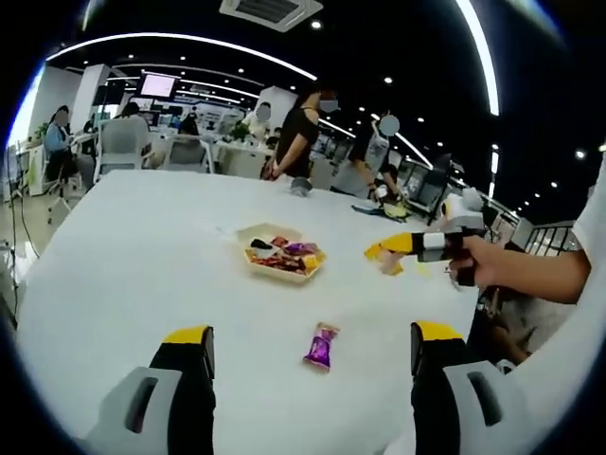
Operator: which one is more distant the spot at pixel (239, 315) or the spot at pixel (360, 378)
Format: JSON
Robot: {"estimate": "spot at pixel (239, 315)"}
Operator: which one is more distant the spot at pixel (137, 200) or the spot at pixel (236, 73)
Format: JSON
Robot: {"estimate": "spot at pixel (236, 73)"}
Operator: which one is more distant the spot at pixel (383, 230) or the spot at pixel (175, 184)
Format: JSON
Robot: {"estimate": "spot at pixel (383, 230)"}
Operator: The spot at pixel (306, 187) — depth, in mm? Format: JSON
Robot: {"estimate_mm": 1036}
